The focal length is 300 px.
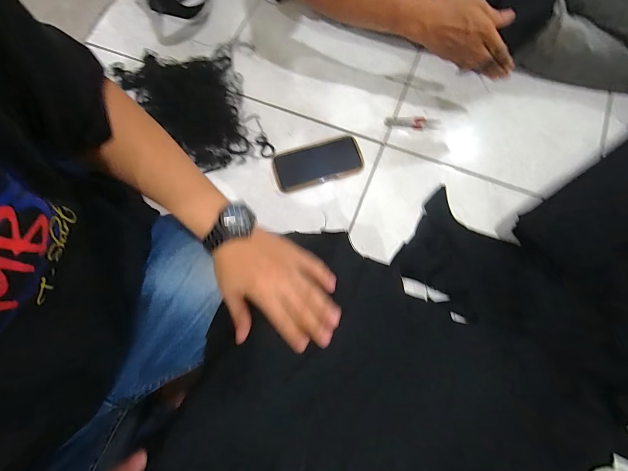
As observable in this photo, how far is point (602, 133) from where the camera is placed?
1.942 ft

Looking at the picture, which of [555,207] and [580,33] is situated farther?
[580,33]

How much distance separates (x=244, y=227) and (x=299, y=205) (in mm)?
236

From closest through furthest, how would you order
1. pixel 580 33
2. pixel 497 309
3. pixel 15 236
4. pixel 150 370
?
pixel 15 236 → pixel 150 370 → pixel 497 309 → pixel 580 33

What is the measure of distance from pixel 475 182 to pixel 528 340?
0.936 ft

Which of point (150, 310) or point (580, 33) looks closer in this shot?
point (150, 310)

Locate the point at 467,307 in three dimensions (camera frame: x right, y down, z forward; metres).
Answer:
(0.253, 0.118, 0.496)

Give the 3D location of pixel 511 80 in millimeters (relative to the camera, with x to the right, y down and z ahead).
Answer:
(410, -322, 625)

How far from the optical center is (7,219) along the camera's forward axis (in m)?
0.169

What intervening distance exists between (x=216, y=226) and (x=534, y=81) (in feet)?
2.311

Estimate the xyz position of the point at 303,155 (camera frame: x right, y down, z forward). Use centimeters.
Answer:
(-2.0, -15.7, 58.8)

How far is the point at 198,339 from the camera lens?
14.39 inches

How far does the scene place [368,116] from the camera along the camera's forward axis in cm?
60.8

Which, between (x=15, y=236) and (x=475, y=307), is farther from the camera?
(x=475, y=307)

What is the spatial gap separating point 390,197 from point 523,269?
24.5 centimetres

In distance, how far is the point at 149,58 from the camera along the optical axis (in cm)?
65.5

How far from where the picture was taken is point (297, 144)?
23.46 inches

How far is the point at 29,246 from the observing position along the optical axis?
18.7 cm

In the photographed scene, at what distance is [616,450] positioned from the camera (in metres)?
0.448

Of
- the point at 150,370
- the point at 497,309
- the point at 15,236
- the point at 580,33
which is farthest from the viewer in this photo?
the point at 580,33

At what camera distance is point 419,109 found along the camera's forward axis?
61.9cm

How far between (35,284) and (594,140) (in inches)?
33.94

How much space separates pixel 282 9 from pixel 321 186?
448 millimetres
